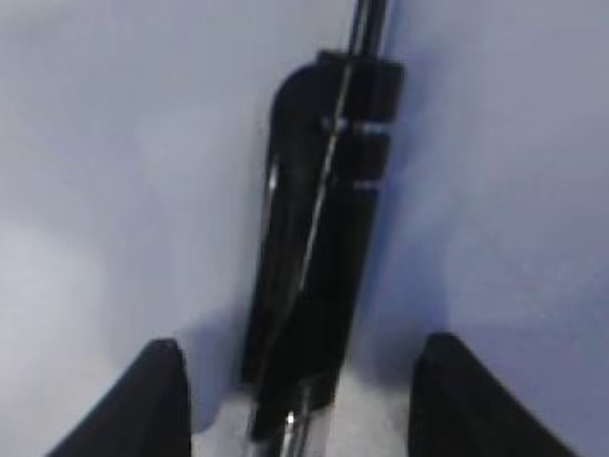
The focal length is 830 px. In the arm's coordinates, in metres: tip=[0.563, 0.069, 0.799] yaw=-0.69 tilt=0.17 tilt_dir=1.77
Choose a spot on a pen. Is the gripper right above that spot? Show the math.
Pen: at (316, 253)
Going straight down, the gripper lands at: (293, 361)
Error right in the picture ~ 0.004 m
Error up in the picture ~ 0.019 m
Picture right, in the arm's axes = (cos(yaw), sin(yaw)) = (cos(-0.69), sin(-0.69)) = (0.771, -0.637)
Picture up, in the arm's axes = (-sin(yaw), cos(yaw)) = (0.637, 0.771)
Move = error right * picture right + error up * picture up = 0.004 * (0.771, -0.637) + 0.019 * (0.637, 0.771) = (0.015, 0.012) m
Goal = tip + move = (0.563, 0.069) + (0.015, 0.012) = (0.578, 0.081) m
Length of the move = sqrt(0.015**2 + 0.012**2) = 0.019 m
Lined up (within 0.02 m)? 0.019 < 0.02, so yes
